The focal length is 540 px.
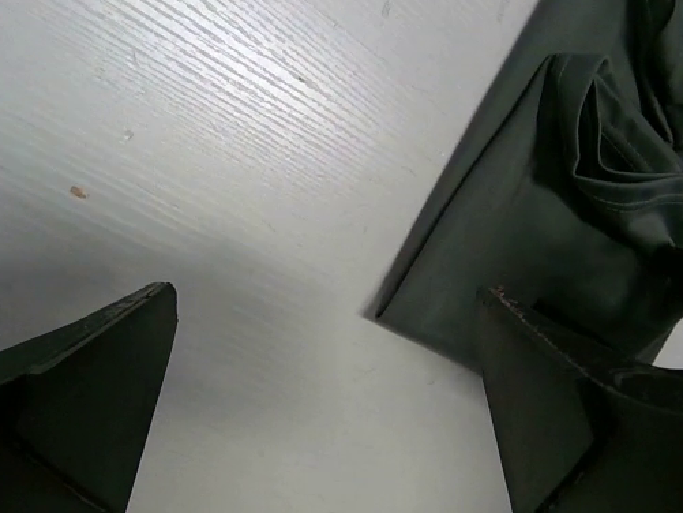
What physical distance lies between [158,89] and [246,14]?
4.7cm

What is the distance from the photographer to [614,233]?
304 mm

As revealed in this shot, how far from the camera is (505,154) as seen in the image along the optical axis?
0.911 ft

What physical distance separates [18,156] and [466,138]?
19.7 centimetres

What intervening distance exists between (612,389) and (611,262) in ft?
0.860

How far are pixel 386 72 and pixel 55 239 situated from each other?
157 millimetres

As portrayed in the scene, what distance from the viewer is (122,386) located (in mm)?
117

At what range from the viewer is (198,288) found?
23.1 centimetres

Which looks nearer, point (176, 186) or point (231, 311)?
point (176, 186)

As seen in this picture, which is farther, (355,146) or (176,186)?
(355,146)

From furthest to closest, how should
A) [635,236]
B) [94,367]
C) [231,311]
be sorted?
1. [635,236]
2. [231,311]
3. [94,367]

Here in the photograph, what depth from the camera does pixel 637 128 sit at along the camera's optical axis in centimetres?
28.3

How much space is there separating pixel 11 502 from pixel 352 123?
19.6 cm

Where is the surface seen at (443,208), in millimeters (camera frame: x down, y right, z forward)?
(-25, 52, 272)

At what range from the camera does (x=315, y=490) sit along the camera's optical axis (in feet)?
0.920

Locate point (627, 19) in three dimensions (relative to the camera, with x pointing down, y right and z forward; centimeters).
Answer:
(-13.1, 15.8, 28.8)

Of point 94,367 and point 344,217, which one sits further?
point 344,217

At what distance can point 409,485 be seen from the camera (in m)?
0.305

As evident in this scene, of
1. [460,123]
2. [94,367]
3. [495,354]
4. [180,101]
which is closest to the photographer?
[94,367]

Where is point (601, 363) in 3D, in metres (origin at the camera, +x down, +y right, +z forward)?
(0.018, 0.044, 0.090)

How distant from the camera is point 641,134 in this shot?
284mm

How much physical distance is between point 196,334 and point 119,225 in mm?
58

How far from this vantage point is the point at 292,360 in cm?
25.7
